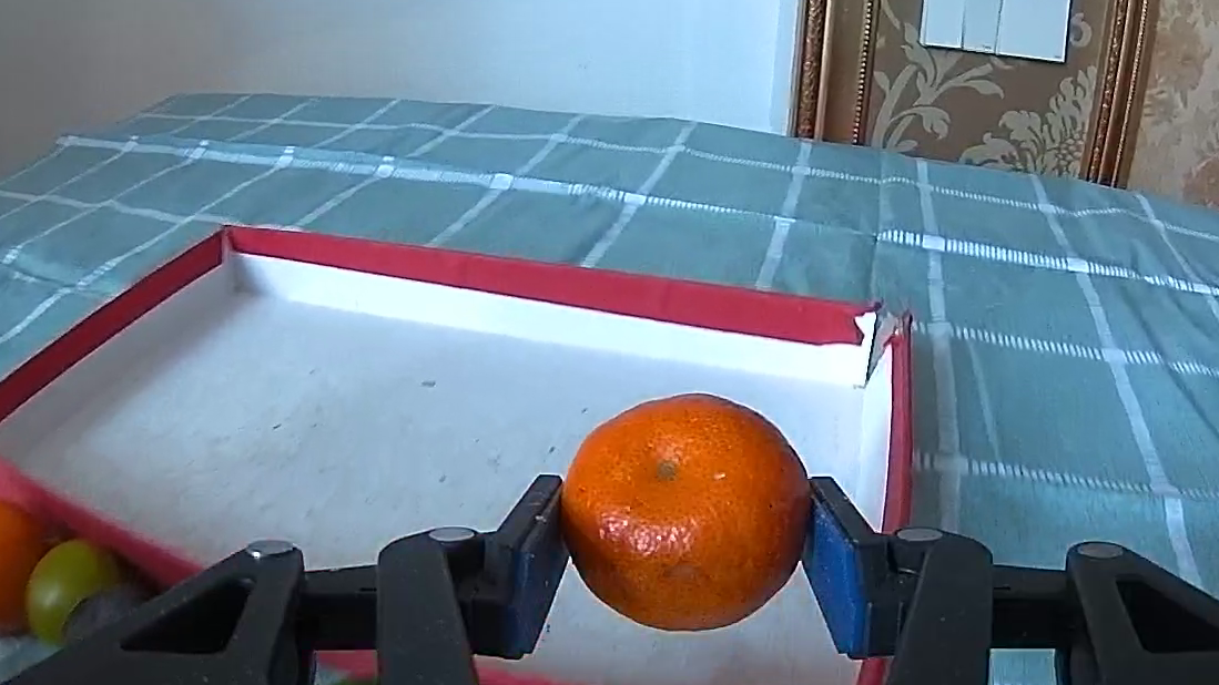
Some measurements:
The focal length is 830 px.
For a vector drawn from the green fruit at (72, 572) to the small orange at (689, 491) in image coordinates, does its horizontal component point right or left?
right
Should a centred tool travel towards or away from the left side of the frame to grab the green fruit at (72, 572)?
towards
